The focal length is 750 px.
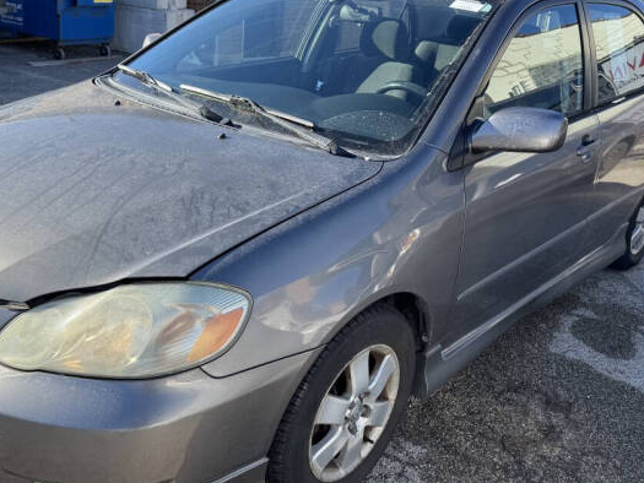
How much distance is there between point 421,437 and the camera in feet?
9.45

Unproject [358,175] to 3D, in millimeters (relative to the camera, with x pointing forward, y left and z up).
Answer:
(2338, -112, 202)

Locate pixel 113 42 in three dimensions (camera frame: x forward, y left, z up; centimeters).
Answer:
(1084, 301, 287)

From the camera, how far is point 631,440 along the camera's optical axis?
118 inches

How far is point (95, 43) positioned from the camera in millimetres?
9910

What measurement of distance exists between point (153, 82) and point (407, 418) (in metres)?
1.73

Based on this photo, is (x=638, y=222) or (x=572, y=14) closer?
(x=572, y=14)

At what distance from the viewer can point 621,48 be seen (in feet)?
12.8

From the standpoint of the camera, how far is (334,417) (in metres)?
2.24

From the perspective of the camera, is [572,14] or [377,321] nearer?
[377,321]

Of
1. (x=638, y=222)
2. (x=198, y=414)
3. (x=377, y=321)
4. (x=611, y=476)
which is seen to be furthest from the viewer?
(x=638, y=222)

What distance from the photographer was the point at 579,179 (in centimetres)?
337

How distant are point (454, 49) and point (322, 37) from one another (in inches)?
25.2

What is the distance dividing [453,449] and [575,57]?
5.96 feet

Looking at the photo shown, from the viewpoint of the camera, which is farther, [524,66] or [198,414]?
[524,66]

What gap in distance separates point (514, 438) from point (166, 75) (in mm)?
2059

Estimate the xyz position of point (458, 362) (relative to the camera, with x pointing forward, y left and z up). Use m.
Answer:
(2.86, -0.52, -0.46)

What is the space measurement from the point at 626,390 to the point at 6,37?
34.4 feet

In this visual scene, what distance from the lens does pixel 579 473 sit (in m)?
2.77

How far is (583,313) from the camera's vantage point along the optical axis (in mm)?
4142

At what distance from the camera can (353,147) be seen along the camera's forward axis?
8.29 feet

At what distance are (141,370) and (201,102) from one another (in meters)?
1.42

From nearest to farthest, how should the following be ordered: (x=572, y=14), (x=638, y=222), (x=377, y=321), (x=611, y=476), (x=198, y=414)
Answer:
1. (x=198, y=414)
2. (x=377, y=321)
3. (x=611, y=476)
4. (x=572, y=14)
5. (x=638, y=222)
